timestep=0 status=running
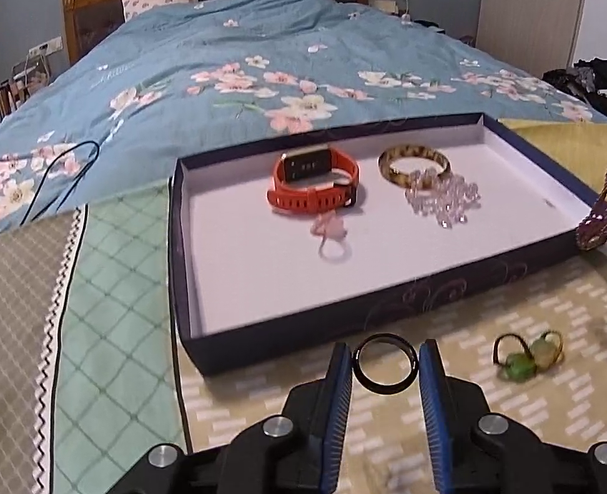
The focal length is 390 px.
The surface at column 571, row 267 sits 21.6cm from the camera.
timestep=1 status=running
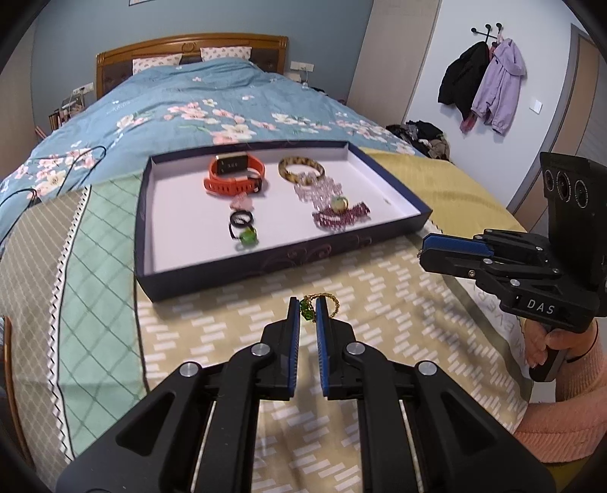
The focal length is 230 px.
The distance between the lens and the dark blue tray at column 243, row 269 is 16.3cm.
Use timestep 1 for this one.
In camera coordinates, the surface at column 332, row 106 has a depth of 104.6cm.
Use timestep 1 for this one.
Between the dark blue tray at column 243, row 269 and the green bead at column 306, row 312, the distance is 5.6cm.
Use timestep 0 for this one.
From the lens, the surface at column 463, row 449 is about 6.9cm away.
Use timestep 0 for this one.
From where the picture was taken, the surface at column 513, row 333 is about 18.5cm away.
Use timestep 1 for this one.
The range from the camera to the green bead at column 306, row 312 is 13.9cm.
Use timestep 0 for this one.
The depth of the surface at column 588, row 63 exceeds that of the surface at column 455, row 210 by 99.4cm.
